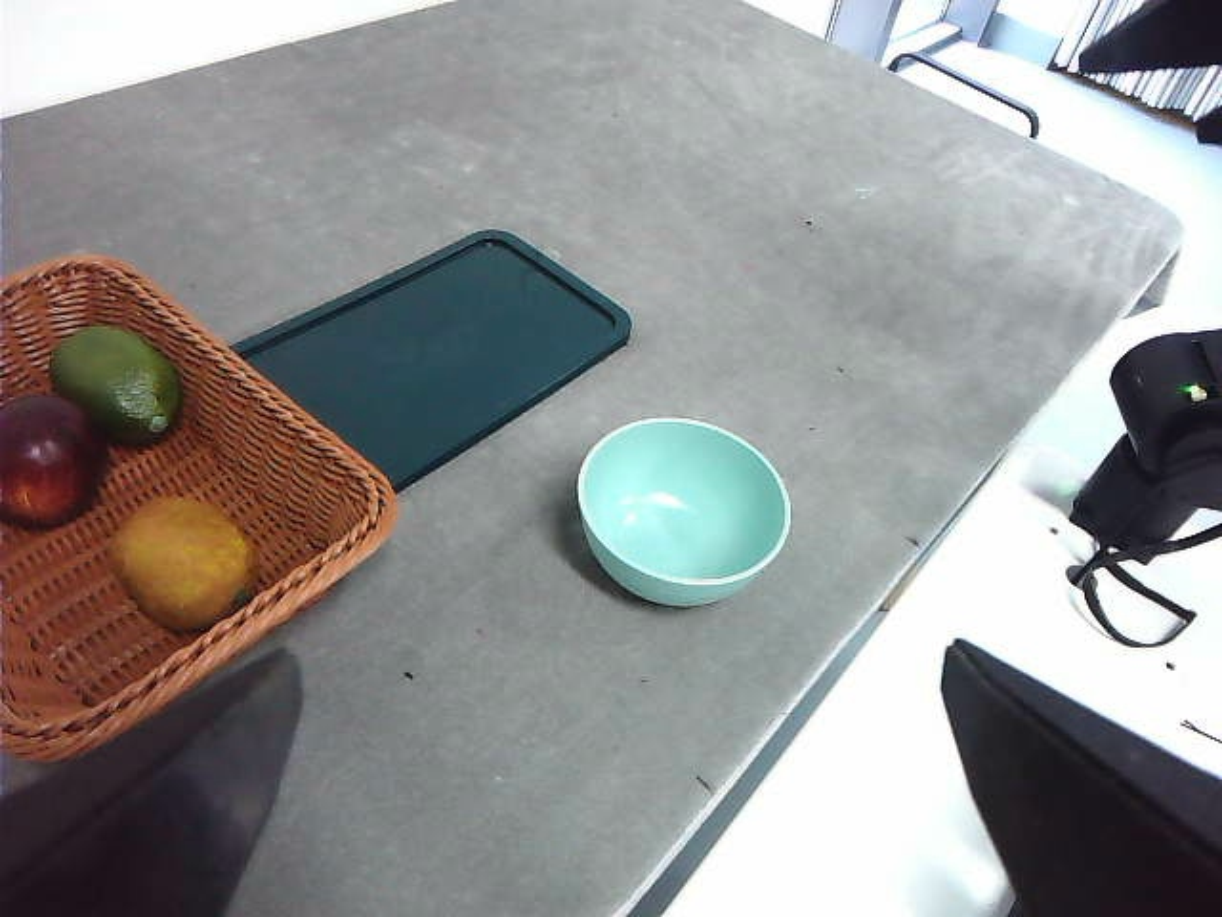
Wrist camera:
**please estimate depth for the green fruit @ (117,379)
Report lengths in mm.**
471

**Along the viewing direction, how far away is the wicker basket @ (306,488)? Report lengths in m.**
0.469

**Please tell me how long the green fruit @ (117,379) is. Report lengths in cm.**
7.4

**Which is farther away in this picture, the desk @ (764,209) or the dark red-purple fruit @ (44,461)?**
desk

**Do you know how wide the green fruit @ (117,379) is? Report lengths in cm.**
5.0

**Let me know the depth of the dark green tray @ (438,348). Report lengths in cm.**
60.7

